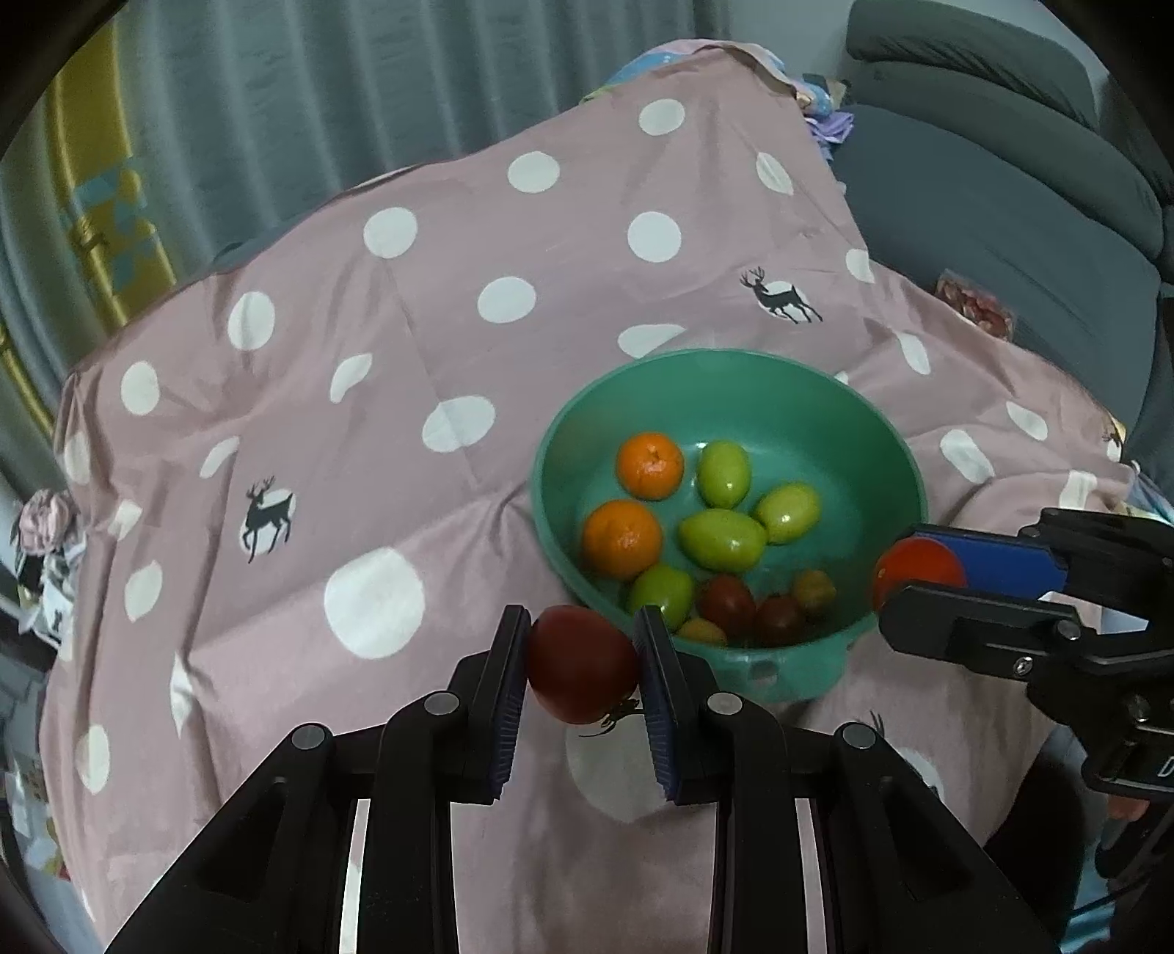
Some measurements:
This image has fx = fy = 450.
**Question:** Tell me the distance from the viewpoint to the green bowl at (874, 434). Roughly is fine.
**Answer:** ~22cm

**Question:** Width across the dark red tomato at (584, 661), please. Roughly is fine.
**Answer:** ~3cm

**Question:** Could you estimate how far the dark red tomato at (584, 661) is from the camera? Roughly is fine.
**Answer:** ~10cm

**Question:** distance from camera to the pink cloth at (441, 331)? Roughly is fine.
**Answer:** ~46cm

